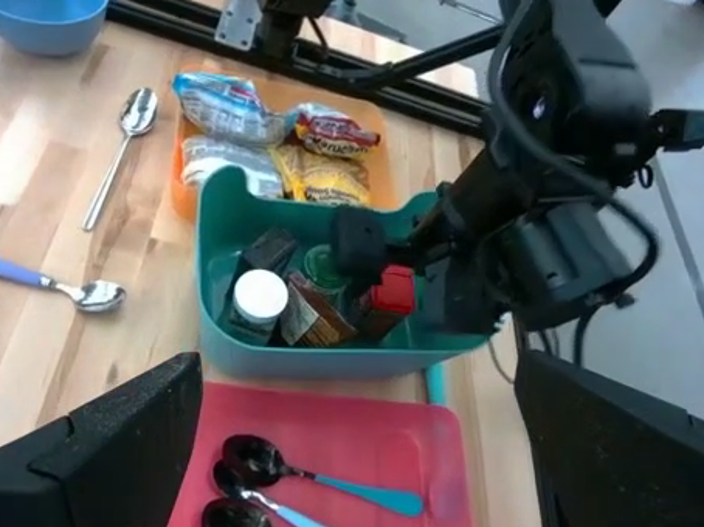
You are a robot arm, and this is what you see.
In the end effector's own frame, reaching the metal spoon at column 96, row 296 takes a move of 22 centimetres left, 12 centimetres down and 34 centimetres forward.
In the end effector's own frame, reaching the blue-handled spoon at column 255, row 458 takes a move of 6 centimetres left, 24 centimetres down and 26 centimetres forward.
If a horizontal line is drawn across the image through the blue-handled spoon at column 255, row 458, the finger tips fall above it.
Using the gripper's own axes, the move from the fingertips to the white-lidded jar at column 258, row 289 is 6 centimetres left, 9 centimetres down and 30 centimetres forward.
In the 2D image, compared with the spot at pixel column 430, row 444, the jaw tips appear higher.
